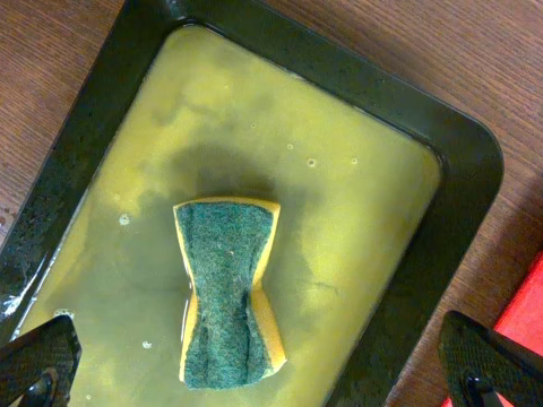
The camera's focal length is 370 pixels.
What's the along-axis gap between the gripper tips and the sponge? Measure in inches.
2.3
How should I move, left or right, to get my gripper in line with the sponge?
left
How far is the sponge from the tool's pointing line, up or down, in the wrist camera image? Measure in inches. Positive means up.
-2.9
